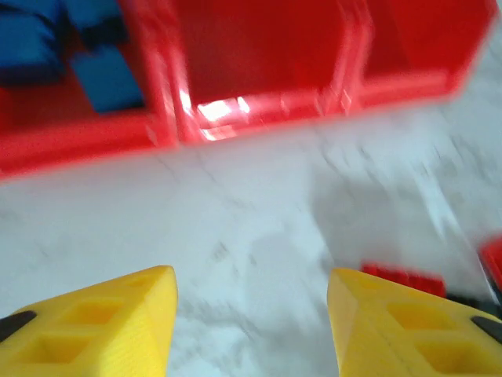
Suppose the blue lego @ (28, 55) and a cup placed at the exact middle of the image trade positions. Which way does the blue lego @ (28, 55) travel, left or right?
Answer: Right
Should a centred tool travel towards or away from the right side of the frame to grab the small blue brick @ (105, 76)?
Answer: Away from
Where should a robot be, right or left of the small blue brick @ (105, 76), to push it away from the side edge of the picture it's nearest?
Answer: Left
